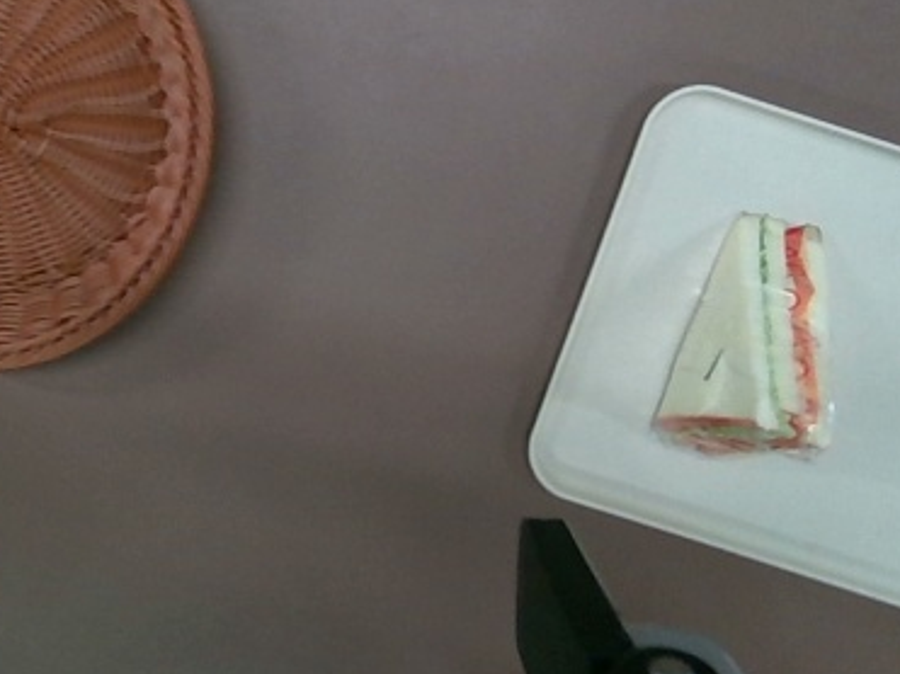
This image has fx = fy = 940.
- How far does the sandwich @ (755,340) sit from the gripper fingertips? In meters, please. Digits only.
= 0.414
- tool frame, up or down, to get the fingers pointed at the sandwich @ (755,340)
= down
